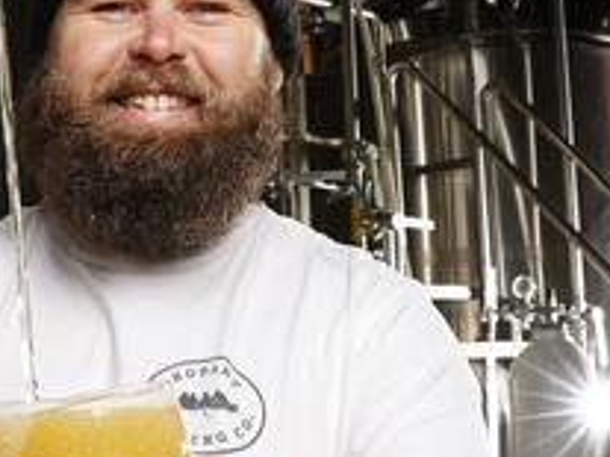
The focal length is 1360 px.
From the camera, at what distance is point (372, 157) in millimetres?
4526

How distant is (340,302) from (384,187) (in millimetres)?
3066

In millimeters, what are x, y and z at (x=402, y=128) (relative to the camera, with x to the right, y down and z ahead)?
(381, -402, 5511)

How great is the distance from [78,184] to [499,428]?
268 centimetres

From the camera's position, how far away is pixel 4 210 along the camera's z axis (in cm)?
342

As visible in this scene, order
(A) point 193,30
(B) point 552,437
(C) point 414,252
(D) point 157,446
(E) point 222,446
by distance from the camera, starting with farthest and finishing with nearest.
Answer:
(C) point 414,252
(B) point 552,437
(A) point 193,30
(E) point 222,446
(D) point 157,446

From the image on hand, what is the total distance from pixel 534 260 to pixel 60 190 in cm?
348

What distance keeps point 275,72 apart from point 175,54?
0.24 m

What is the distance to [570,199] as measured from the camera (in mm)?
5069

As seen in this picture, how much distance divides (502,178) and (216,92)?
11.5 feet

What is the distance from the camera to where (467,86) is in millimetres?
5404

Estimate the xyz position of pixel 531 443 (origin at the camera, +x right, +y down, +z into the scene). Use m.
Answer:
(0.65, 0.63, 4.12)

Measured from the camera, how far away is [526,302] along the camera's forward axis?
463 centimetres

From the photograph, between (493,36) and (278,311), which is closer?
(278,311)

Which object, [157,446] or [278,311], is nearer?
[157,446]

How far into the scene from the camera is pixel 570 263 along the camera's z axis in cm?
512

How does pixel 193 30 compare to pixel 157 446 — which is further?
pixel 193 30

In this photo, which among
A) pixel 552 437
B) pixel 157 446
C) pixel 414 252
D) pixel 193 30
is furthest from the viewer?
pixel 414 252

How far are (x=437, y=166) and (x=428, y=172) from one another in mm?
134

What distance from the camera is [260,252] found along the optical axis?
1.81 meters

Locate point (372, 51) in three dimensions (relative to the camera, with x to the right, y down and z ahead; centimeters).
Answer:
(24, -65, 503)

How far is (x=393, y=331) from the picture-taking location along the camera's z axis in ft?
5.50

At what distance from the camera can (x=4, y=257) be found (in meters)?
1.77
